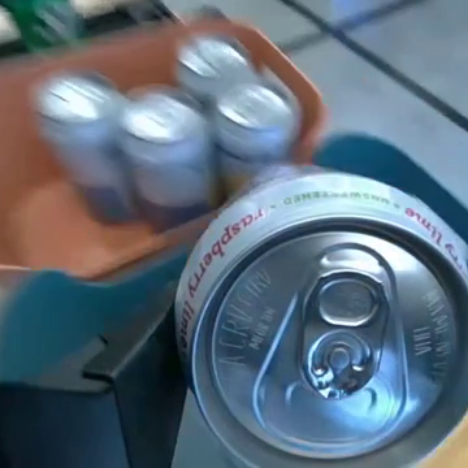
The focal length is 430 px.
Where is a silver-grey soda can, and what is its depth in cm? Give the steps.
Location: (165, 134)
Edge pixels: (131, 168), (211, 142)
Size in the image = sqrt((211 - 131)^2 + (168 - 142)^2) = 84 px
Real size ≈ 6.2 cm
Depth = focal length * real size / size in the image = 430 * 6.2 / 84 = 31.7 cm
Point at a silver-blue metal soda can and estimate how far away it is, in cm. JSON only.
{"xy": [78, 98], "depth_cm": 30.5}
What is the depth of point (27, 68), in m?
0.337
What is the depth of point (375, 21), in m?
2.246
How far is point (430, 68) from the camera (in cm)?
200.6
